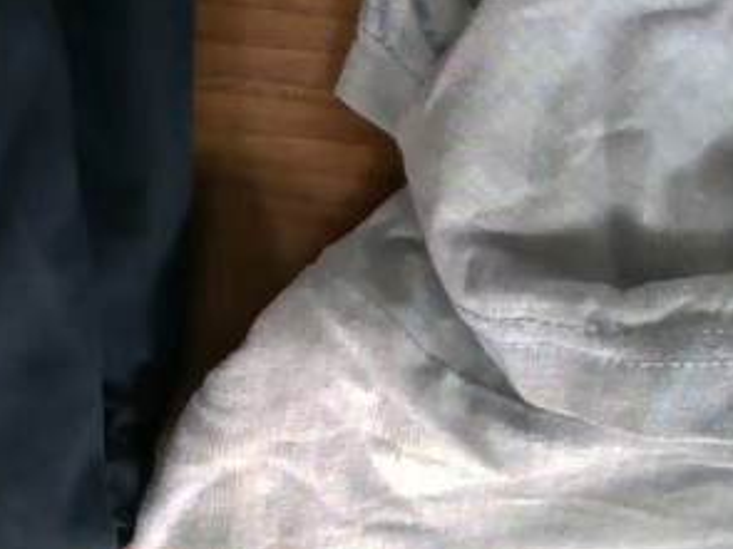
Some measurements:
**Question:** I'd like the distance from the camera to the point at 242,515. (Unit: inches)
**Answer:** About 6.4 in from the camera.

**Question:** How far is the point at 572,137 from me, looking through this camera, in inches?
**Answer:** 5.9 in.

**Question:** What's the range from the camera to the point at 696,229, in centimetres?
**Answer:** About 15.7 cm from the camera.

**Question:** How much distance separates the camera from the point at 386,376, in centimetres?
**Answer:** I'd say 15.4 cm.

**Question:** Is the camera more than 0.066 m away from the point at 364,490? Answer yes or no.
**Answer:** Yes

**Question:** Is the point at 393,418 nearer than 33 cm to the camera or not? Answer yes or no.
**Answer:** Yes

